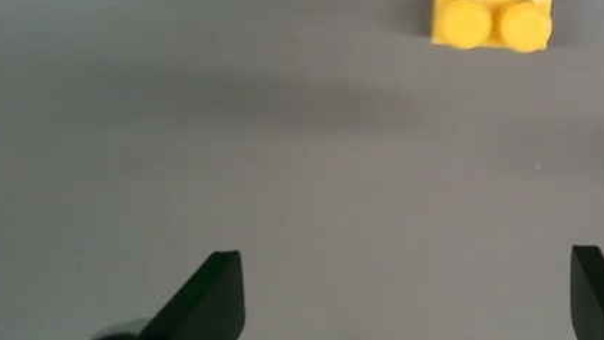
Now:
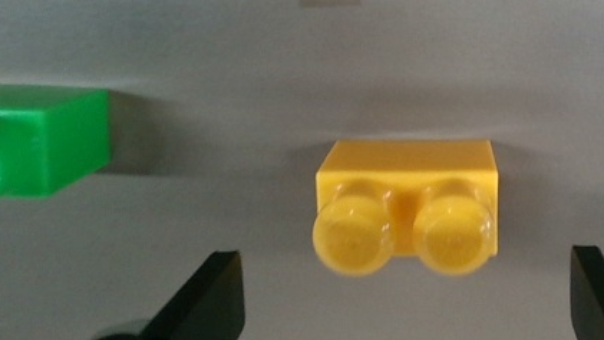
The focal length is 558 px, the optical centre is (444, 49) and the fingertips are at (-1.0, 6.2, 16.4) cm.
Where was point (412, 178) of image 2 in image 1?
out of view
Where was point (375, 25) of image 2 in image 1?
out of view
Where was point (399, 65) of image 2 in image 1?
out of view
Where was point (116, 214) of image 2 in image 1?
[282, 20]
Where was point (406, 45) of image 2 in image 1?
out of view
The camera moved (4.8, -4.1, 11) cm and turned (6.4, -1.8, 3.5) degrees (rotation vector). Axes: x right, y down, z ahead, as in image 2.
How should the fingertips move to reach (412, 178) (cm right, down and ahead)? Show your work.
In image 1: out of view, so can't triangulate
Depth ≈ 19.1 cm
Right of the camera = (x − centre x) × depth ÷ focal length = (412 − 444) × 19.1 ÷ 558 = -1.1 cm
Down from the camera = (y − centre y) × depth ÷ focal length = (178 − 49) × 19.1 ÷ 558 = 4.4 cm
Offset = (right, down, depth) − fingertips = (-1.1, 4.4, 19.1) − (-1.0, 6.2, 16.4) = (-0.1, -1.8, 2.7) cm
Between the fingers? no
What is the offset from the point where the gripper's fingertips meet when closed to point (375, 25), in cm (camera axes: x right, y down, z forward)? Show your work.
In image 1: out of view, so can't triangulate
Depth ≈ 21.5 cm
Right of the camera = (x − centre x) × depth ÷ focal length = (375 − 444) × 21.5 ÷ 558 = -2.7 cm
Down from the camera = (y − centre y) × depth ÷ focal length = (25 − 49) × 21.5 ÷ 558 = -0.9 cm
Offset = (right, down, depth) − fingertips = (-2.7, -0.9, 21.5) − (-1.0, 6.2, 16.4) = (-1.7, -7.1, 5.1) cm
Between the fingers? no
